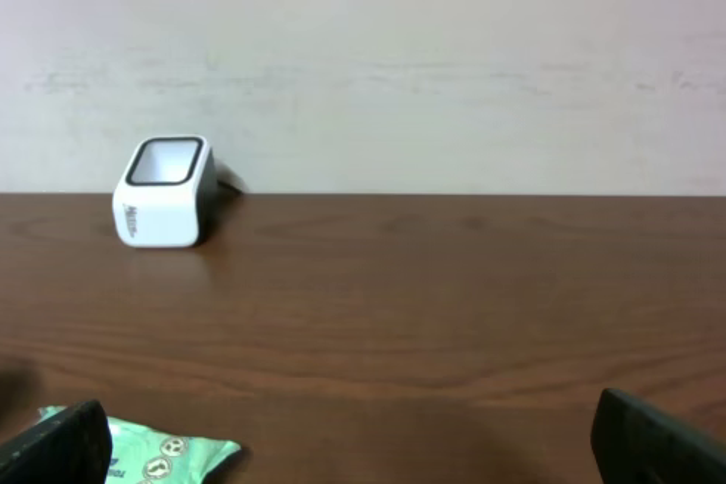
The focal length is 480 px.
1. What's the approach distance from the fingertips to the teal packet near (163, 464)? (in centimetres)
11.3 centimetres.
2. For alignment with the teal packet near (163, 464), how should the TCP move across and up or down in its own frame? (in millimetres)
Left by 97 millimetres; down by 130 millimetres.
